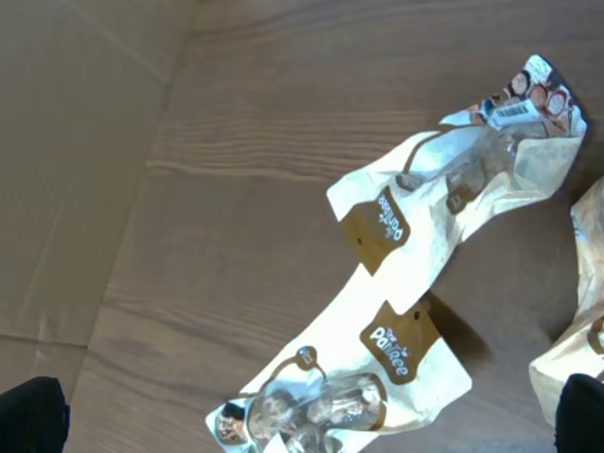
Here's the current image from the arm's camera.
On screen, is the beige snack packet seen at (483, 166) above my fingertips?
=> yes
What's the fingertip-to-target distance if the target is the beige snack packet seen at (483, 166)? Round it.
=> 0.34 meters
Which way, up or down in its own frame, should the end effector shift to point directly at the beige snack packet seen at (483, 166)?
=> down
